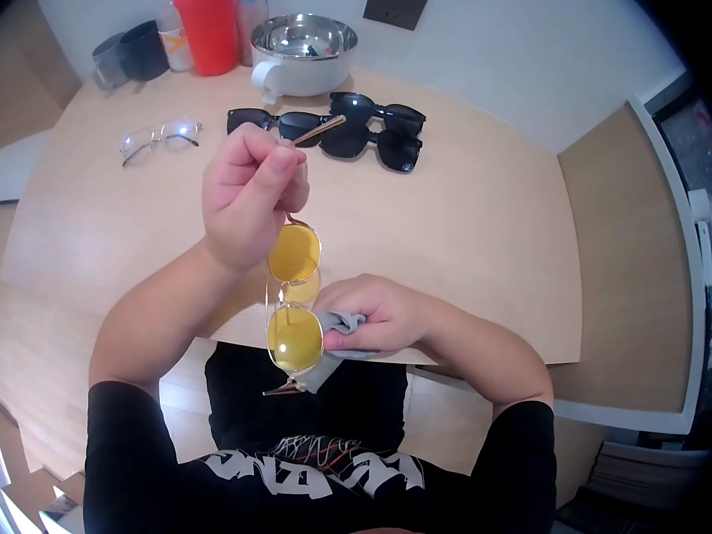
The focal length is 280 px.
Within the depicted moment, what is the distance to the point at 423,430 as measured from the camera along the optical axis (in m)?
1.007

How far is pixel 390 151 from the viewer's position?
14.18 inches

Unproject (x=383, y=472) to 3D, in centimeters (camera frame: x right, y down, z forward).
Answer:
(3.6, 21.2, 22.6)

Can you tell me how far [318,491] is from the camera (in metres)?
0.206

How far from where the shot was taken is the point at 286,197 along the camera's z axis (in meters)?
0.192

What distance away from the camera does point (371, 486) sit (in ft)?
0.697

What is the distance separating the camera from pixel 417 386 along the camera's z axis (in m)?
1.099

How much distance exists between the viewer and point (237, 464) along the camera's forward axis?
22.2 centimetres

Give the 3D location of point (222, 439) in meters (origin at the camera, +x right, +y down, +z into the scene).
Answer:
(-0.261, 0.349, 0.423)

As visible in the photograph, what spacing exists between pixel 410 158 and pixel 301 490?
0.435m

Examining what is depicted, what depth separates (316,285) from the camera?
0.313m

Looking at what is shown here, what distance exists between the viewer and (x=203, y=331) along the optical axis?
0.254m

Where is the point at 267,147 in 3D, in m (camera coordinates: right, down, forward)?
(-0.053, -0.075, 0.152)
